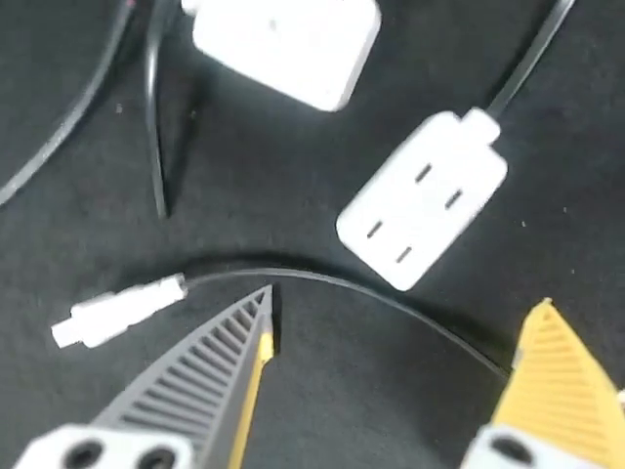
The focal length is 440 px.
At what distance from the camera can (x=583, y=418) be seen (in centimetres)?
7.9

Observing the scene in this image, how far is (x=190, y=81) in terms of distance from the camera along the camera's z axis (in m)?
0.154

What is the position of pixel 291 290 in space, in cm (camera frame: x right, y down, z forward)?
(-0.4, 2.4, 17.1)

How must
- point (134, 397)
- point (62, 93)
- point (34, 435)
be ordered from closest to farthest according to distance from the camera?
point (134, 397) → point (62, 93) → point (34, 435)

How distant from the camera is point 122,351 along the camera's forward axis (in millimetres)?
191

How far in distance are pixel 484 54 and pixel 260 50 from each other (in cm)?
7.0

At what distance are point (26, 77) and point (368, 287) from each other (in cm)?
14.7

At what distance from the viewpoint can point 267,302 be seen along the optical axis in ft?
0.385

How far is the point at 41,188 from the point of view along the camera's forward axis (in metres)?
0.174

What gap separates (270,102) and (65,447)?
0.116 m

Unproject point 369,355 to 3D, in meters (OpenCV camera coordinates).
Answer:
(0.026, 0.049, 0.174)

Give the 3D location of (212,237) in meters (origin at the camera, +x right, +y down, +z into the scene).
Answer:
(-0.034, 0.003, 0.169)

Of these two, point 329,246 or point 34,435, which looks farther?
point 34,435

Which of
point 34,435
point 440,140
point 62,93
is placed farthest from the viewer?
point 34,435

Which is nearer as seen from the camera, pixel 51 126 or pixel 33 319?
pixel 51 126

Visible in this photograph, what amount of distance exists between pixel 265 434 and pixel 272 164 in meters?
0.117

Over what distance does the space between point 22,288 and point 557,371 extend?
19.7 centimetres

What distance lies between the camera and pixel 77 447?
71 mm

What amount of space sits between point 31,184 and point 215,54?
0.316 ft

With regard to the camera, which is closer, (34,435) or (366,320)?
(366,320)

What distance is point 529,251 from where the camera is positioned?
15.3cm

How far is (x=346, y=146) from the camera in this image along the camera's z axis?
15.2 cm

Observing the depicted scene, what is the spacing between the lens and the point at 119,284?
0.182m
